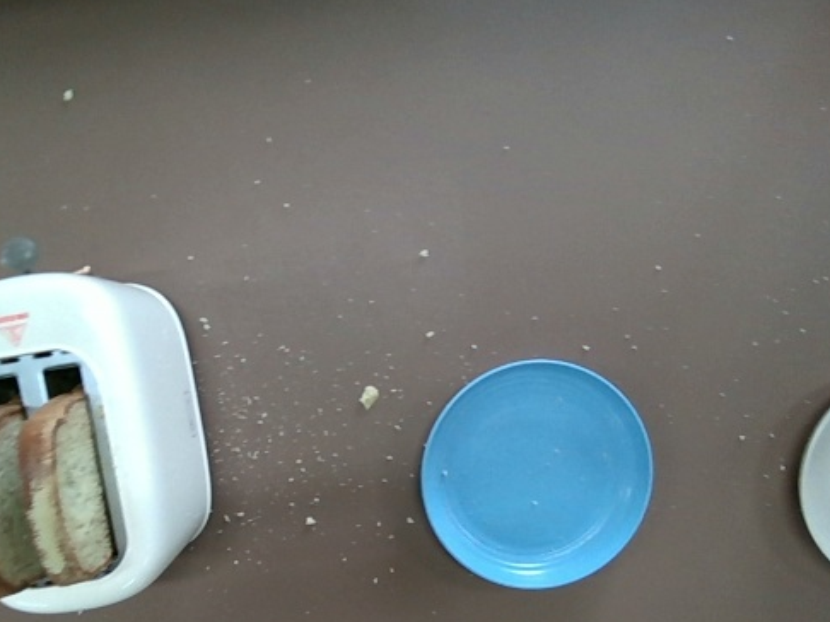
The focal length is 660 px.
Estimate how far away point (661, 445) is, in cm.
58.2
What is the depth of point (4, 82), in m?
0.56
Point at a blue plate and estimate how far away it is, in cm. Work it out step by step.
Location: (535, 474)
Edges: (422, 474), (651, 474)
Size in pixels = 651 − 422 = 229 px
Physical size ≈ 19.5 cm
Distance from the camera = focal length × physical size ÷ size in pixels = 660 × 19.5 ÷ 229 = 56.2 cm
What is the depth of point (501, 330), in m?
0.57
